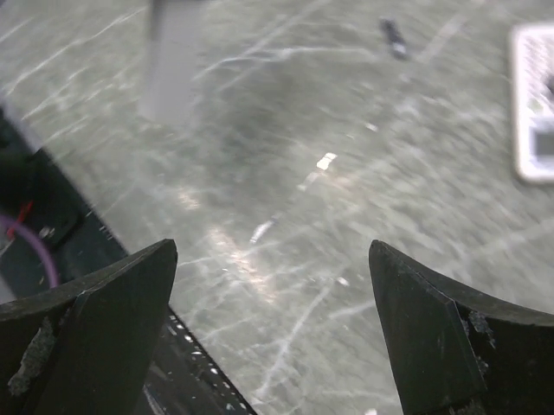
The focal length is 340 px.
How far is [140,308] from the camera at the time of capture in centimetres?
11.4

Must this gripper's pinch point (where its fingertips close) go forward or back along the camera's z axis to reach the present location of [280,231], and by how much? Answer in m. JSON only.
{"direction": "forward", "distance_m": 0.167}

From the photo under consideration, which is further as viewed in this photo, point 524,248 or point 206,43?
point 206,43

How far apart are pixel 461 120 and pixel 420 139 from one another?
0.126 ft

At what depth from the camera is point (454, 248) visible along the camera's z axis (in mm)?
279

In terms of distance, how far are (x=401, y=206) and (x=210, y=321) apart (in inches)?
7.93

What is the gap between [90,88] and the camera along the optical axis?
40.4 cm

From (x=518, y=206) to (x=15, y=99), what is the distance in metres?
0.572

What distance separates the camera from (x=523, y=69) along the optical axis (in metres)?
0.272

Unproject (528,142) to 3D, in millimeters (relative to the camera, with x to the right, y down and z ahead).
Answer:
(189, -49, 260)

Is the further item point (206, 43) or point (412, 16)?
point (206, 43)

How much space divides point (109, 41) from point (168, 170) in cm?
19.6

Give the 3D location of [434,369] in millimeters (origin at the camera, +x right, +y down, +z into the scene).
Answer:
(38, 41, 85)

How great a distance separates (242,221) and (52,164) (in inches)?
9.81

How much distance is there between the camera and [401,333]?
10.9cm

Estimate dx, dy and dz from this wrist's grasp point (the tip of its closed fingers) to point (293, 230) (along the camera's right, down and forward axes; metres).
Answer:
(0.014, 0.004, 0.164)

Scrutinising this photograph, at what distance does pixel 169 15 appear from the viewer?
24.0cm

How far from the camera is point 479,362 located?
6.5 cm

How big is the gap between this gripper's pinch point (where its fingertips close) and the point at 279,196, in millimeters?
176

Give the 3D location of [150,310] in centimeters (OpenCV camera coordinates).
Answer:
(-4.8, 3.8, 12.1)

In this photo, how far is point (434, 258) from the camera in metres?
0.281

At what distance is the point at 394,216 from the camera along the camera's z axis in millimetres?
295

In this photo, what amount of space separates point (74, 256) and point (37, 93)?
0.727 feet

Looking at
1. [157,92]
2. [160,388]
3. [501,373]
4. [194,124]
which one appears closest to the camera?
[501,373]

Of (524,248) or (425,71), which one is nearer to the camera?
(524,248)

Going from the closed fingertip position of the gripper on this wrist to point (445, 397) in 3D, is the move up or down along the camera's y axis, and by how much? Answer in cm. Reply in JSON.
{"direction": "down", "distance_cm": 2.7}

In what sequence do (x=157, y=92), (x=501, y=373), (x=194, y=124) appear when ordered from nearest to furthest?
(x=501, y=373), (x=157, y=92), (x=194, y=124)
